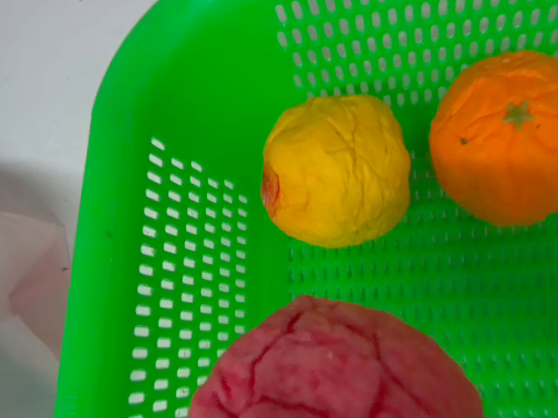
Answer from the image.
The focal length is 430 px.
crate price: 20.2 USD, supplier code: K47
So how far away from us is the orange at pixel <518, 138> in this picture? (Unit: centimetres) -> 16.0cm
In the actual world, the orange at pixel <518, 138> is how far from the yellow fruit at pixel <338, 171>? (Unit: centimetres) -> 6.9cm
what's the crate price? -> The crate price is 20.2 USD.
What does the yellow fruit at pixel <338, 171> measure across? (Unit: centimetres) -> 6.3cm
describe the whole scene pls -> The camera looks down on a bright green perforated basket sitting on a pale surface. A shriveled yellow fruit and an orange are in view, and a veined reddish-pink round object is partly cut off at the bottom edge. Something pale and pinkish is at the left edge, outside the basket.
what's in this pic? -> A green plastic basket with slotted holes, with a wrinkled yellow fruit, an orange and a round reddish-pink object in view.
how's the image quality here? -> A bit soft and grainy
